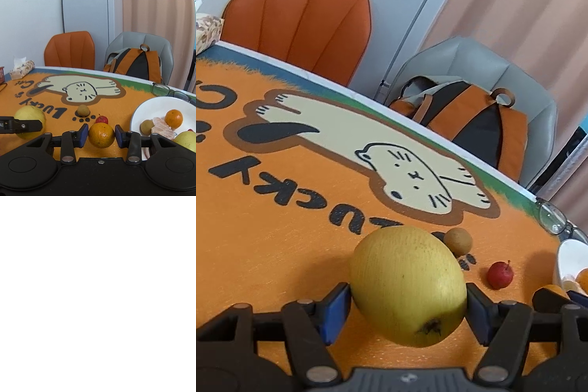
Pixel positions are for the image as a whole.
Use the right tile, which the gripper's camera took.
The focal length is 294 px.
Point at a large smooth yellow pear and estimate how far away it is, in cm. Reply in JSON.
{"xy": [406, 286], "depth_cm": 12.2}
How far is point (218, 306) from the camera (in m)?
0.144
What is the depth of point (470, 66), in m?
0.736
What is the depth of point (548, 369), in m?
0.057
